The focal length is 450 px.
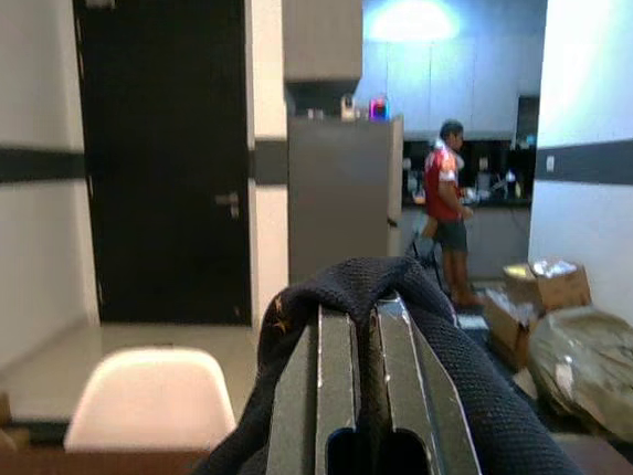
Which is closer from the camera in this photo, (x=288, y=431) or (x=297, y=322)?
(x=288, y=431)

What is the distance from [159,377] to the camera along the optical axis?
2.856ft

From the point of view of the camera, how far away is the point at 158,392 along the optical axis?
2.830ft

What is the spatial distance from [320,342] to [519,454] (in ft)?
0.129

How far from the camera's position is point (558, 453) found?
0.078 metres

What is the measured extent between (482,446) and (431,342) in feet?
0.078

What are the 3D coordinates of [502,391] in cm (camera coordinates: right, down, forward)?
(3.7, 3.1, 8.8)

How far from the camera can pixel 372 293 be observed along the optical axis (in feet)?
0.322

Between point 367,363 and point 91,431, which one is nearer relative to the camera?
point 367,363

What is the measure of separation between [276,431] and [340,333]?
23 millimetres

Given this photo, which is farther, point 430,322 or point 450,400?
point 430,322

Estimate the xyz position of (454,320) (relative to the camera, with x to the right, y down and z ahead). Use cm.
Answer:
(3.4, 2.1, 11.2)

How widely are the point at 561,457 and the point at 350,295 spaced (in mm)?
48

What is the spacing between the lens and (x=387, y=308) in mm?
93

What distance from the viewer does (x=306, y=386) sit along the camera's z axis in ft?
0.255

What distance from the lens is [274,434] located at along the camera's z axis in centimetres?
7.1

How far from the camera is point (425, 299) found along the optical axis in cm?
10.9

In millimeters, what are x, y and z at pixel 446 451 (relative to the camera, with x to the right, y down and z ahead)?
(19, 32, 66)

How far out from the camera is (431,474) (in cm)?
6.5

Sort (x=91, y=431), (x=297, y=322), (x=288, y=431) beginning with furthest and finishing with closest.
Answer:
(x=91, y=431), (x=297, y=322), (x=288, y=431)

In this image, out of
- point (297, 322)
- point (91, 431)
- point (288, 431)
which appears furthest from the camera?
point (91, 431)
